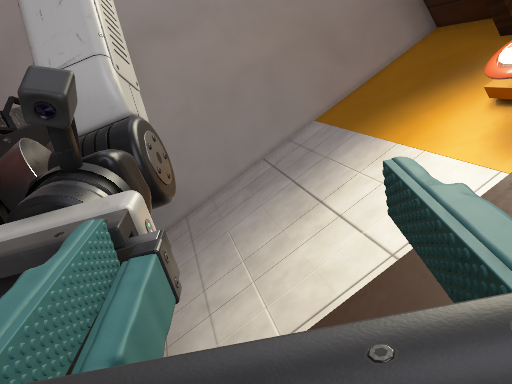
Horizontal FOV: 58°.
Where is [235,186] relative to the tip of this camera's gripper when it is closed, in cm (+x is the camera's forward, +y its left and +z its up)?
(259.5, 11.9, 4.3)

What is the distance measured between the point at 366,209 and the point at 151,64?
1.59 meters

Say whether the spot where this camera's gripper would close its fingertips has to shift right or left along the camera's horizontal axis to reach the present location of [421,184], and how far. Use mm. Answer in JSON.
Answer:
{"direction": "right", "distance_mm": 56}

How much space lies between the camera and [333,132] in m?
2.50

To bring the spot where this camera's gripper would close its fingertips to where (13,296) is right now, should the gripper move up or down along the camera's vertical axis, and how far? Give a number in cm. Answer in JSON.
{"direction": "down", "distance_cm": 2.0}

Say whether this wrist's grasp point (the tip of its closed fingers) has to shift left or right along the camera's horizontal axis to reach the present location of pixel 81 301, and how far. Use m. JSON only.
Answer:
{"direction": "left", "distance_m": 0.053}

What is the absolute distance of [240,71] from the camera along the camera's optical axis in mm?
2733

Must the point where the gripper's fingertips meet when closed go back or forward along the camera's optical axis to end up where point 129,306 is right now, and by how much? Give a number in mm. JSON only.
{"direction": "back", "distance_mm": 29}

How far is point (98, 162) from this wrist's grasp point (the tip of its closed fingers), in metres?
0.14

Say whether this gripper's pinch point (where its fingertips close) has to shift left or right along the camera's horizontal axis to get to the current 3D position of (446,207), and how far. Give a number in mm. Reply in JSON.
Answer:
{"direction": "right", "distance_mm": 56}

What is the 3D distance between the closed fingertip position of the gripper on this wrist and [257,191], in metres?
2.29

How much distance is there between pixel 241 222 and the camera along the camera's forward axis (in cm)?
225.1

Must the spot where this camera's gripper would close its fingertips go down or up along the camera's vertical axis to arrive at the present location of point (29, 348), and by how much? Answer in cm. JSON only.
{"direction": "down", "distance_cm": 3.0}

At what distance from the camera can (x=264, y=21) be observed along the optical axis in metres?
2.69

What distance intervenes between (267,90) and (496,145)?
1566 mm

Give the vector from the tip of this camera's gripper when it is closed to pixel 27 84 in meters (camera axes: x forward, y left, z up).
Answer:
(0.049, 0.112, 0.064)

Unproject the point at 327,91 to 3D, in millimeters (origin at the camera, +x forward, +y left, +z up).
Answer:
(2875, -444, 624)

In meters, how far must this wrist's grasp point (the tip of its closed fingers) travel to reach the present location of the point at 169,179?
0.19

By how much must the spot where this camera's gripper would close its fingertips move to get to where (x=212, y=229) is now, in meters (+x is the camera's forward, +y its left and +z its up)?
(2.232, 0.223, -0.186)
